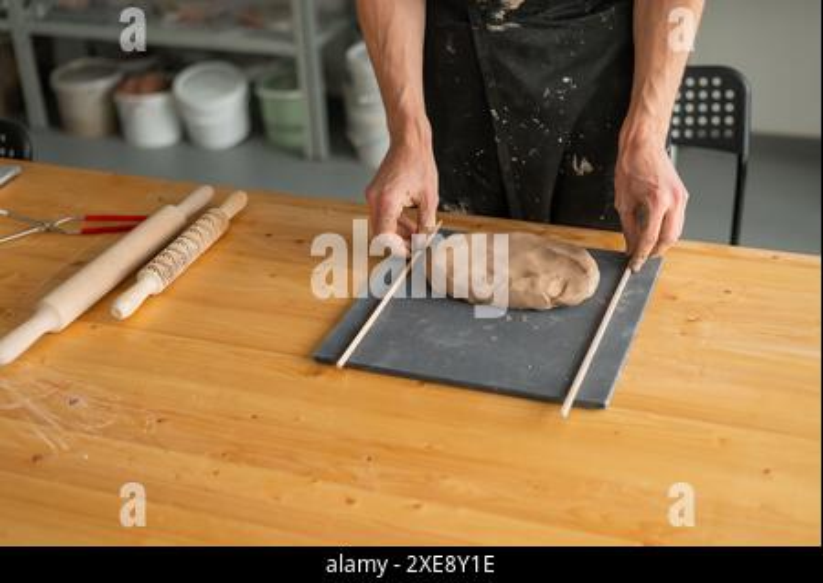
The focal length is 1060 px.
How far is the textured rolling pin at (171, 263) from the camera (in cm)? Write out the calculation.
Edges: (113, 315), (246, 193)
True size ≈ 23.8 cm
Size in the image = √((246 - 113)² + (315 - 193)²) = 180 px
Depth = focal length × true size / size in the image = 1060 × 23.8 / 180 = 140.2 cm
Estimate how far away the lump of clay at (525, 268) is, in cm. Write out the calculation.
Edges: (427, 271), (599, 271)
True size ≈ 20.9 cm
Size in the image = 599 - 427 = 172 px
Depth = focal length × true size / size in the image = 1060 × 20.9 / 172 = 128.8 cm
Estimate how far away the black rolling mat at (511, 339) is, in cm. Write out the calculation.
Edges: (352, 302), (629, 350)
True size ≈ 31.9 cm
Size in the image = √((629 - 352)² + (350 - 302)²) = 281 px
Depth = focal length × true size / size in the image = 1060 × 31.9 / 281 = 120.3 cm
